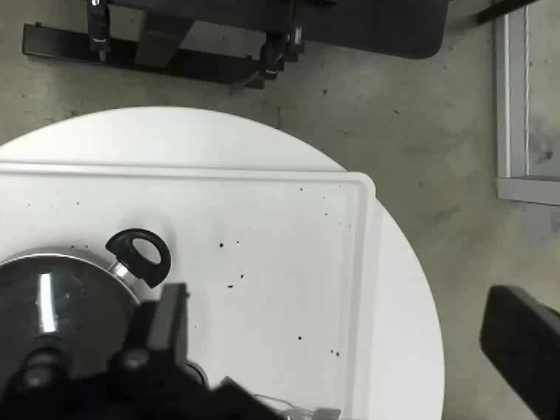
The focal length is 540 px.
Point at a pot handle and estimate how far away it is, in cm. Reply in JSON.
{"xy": [143, 268], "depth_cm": 66.8}
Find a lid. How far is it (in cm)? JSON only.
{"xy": [47, 299], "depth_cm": 66.4}
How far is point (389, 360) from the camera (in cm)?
88.7
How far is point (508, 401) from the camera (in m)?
1.948
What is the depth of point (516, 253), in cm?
188.7
